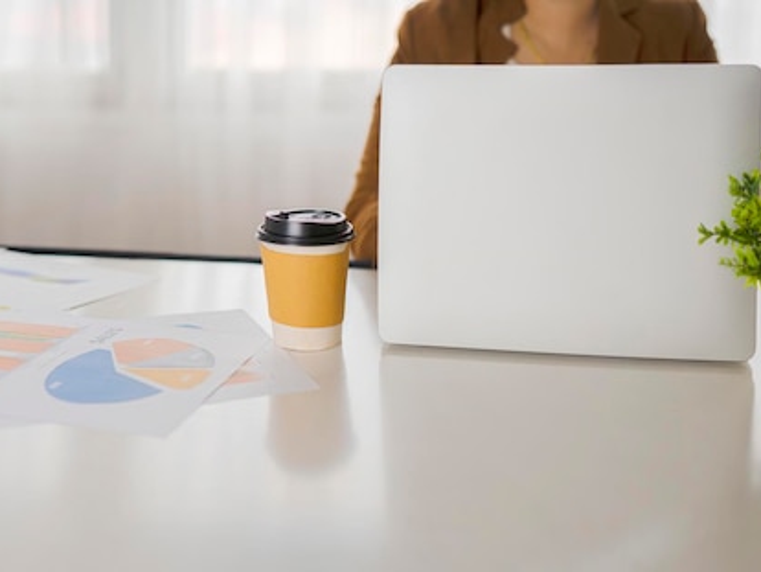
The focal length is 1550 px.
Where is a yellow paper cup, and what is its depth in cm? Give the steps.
Location: (306, 276)
Edge pixels: (304, 210), (307, 350)
Size in pixels = √((307 - 304)² + (350 - 210)²) = 140 px
Physical size ≈ 11.7 cm
Depth = focal length × physical size / size in pixels = 1550 × 11.7 / 140 = 129.5 cm
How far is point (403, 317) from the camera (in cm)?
131.4
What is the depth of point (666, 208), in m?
1.262
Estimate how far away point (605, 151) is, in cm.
126.7
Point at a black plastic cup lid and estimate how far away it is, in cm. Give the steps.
Location: (306, 227)
Edge pixels: (260, 227), (353, 228)
Size in pixels = √((353 - 260)² + (228 - 227)²) = 93 px
Physical size ≈ 7.8 cm
Depth = focal length × physical size / size in pixels = 1550 × 7.8 / 93 = 130.0 cm
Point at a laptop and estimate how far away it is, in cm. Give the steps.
Location: (567, 208)
Edge pixels: (379, 212), (728, 208)
Size in pixels = √((728 - 379)² + (212 - 208)²) = 349 px
Physical size ≈ 28.8 cm
Depth = focal length × physical size / size in pixels = 1550 × 28.8 / 349 = 127.9 cm
